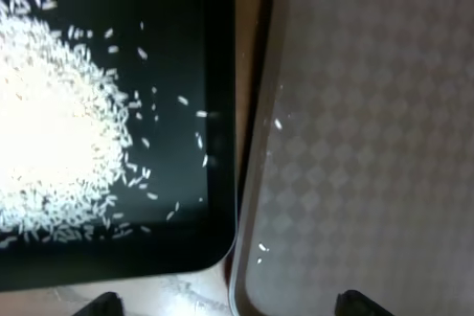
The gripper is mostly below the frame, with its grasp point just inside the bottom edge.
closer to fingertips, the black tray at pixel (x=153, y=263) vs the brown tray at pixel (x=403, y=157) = black tray
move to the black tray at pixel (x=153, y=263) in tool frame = left by 4.3 cm, down by 5.4 cm, forward by 8.8 cm
